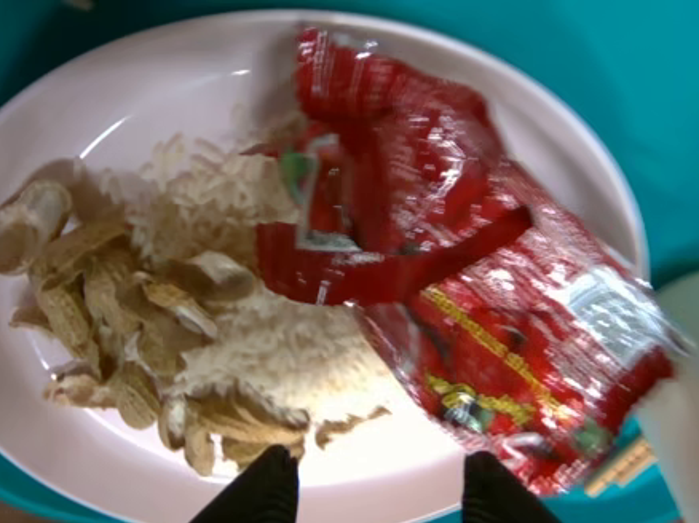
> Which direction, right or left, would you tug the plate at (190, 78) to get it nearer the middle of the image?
right
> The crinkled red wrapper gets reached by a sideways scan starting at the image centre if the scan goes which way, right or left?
right
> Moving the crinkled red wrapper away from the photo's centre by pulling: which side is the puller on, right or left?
right
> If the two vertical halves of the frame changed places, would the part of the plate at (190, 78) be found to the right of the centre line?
yes
